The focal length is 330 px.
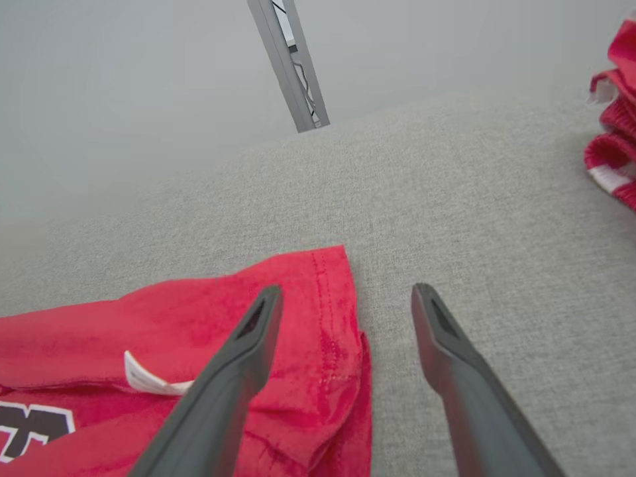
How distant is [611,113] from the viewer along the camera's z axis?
16.0 cm

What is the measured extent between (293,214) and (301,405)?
0.14m

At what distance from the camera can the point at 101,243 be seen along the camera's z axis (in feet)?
0.96

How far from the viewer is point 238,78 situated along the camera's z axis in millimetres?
628

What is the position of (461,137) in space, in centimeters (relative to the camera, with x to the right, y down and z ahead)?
(11.0, -7.8, 25.2)

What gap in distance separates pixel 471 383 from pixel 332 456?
6.6 cm

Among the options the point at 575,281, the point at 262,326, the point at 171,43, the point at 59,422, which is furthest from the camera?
the point at 171,43

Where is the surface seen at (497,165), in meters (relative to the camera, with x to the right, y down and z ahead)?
(0.116, -0.048, 0.210)

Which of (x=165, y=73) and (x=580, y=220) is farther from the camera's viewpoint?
(x=165, y=73)

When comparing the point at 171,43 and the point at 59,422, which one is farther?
the point at 171,43

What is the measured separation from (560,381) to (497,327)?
2.9cm

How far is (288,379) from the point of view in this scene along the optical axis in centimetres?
12.3

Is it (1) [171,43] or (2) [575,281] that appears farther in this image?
(1) [171,43]

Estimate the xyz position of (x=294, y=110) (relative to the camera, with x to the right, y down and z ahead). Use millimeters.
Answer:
(-45, -245, 660)

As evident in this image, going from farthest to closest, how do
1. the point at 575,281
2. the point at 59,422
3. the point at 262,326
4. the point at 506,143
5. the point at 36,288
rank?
the point at 36,288 → the point at 506,143 → the point at 59,422 → the point at 575,281 → the point at 262,326

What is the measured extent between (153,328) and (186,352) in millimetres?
30

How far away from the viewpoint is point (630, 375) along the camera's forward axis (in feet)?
0.33

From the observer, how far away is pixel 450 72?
23.19 inches

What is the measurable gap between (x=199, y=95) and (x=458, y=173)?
1.919 feet

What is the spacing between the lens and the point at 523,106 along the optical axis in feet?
0.87

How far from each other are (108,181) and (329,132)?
65.2 cm

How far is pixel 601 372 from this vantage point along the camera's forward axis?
105mm

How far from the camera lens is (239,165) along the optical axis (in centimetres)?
34.1
